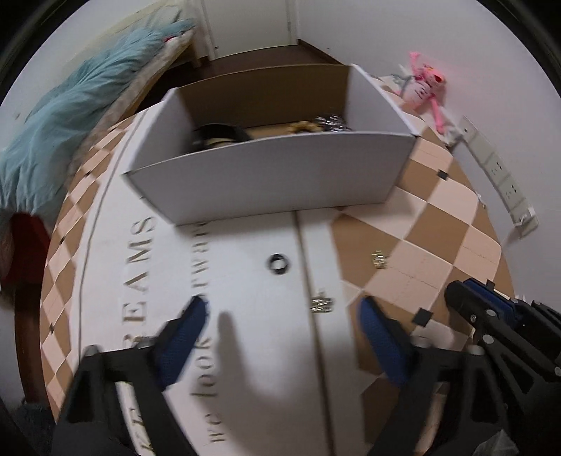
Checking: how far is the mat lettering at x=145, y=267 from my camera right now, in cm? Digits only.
15.3
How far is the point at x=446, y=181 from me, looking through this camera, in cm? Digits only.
16.6
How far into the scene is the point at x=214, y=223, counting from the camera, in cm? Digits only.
16.5
